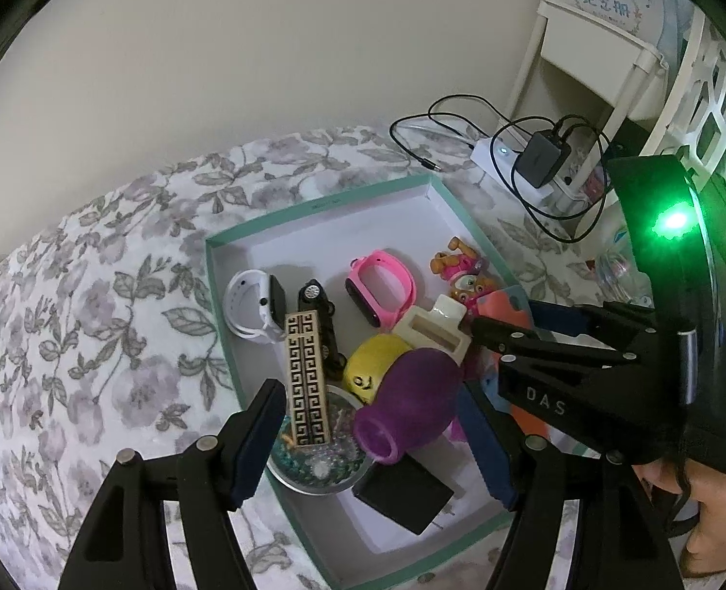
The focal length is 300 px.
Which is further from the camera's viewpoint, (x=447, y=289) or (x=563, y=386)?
(x=447, y=289)

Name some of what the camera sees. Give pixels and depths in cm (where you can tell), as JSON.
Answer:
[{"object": "black block", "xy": [402, 493], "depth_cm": 14.6}, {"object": "teal-rimmed white box", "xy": [317, 206], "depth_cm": 25.9}, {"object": "bead dish", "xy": [317, 464], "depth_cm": 15.2}, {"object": "white shelf", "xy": [598, 46]}, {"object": "white watch", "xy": [249, 308], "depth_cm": 22.8}, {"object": "purple vase", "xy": [409, 405], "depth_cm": 13.2}]

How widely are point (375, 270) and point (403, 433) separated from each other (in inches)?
5.96

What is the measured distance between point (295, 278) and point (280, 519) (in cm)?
18.8

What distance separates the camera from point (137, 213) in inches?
10.98

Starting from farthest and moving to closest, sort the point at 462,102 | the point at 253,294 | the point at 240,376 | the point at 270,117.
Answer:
the point at 462,102 → the point at 270,117 → the point at 253,294 → the point at 240,376

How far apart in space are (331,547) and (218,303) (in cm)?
19.5

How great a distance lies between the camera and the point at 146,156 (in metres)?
0.316

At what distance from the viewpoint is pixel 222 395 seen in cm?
19.5

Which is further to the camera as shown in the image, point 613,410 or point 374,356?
point 374,356

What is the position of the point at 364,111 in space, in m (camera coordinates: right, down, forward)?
(0.001, -0.279, 0.393)

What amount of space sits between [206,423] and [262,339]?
0.078 meters

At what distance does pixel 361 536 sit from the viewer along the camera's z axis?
0.151 metres

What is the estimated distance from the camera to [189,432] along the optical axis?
178 mm

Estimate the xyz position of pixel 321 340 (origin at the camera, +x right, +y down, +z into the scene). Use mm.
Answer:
(-25, 27, 174)

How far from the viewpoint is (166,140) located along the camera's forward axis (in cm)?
31.4

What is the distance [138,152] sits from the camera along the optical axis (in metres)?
0.303

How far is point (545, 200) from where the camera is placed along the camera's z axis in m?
0.315
